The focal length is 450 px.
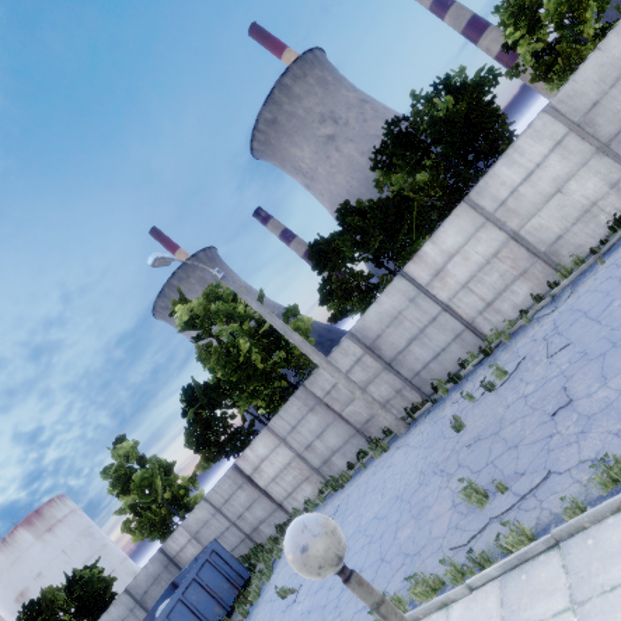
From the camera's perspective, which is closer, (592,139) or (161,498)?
(592,139)

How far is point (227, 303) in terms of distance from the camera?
2160 centimetres

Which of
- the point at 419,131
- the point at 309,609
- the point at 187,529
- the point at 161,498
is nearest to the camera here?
the point at 309,609

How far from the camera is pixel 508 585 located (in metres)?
6.20

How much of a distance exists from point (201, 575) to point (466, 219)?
1611 centimetres

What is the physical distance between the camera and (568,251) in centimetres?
1413

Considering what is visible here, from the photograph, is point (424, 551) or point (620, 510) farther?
point (424, 551)

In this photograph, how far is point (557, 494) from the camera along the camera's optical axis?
22.6 ft

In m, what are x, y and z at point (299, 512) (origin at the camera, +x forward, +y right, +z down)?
(18.38, -0.54, 8.54)

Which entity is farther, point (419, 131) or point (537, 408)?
point (419, 131)

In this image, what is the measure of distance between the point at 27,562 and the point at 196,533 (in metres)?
36.6

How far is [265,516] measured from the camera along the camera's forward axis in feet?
66.8

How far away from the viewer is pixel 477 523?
25.8 feet

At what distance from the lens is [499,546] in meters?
6.56

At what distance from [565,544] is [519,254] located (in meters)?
10.2

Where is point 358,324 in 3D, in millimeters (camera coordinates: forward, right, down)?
(16632, 1629, 569)

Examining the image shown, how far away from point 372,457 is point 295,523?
1547 centimetres

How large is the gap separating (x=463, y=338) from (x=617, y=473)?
9.79 meters

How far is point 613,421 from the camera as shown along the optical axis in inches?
284

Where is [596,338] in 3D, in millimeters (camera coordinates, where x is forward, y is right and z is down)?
(9709, 5653, 615)

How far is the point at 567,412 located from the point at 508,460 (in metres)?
1.34

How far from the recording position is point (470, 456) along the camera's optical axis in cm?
1021

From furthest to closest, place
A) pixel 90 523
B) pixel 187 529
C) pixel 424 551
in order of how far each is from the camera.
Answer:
pixel 90 523
pixel 187 529
pixel 424 551
